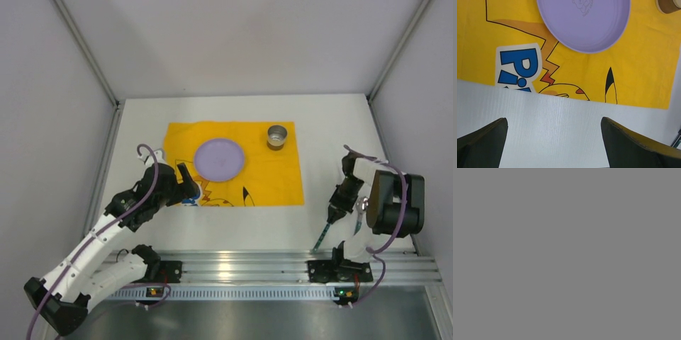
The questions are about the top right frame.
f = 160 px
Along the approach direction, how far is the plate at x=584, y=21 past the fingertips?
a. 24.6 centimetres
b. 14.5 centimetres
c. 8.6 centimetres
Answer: a
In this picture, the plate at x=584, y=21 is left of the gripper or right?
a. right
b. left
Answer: a
